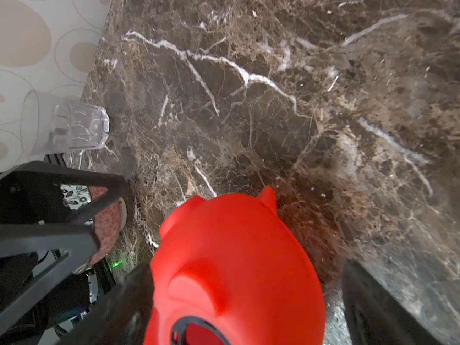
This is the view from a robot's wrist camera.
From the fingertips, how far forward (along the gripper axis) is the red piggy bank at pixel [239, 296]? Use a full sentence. Moving straight along its axis, the tool tip reaches the level of the red piggy bank at pixel [239, 296] after 0.7 centimeters.
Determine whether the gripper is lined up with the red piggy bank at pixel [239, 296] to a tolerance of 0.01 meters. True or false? false
